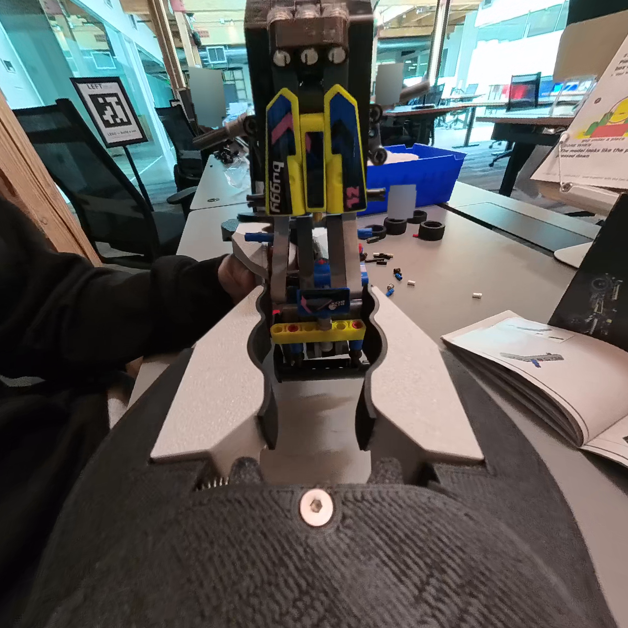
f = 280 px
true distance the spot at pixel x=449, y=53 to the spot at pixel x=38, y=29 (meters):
6.17
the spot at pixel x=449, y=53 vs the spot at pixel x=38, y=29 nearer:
spot at pixel x=38, y=29
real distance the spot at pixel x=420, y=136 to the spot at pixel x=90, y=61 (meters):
5.04
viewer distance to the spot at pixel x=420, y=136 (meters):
3.06
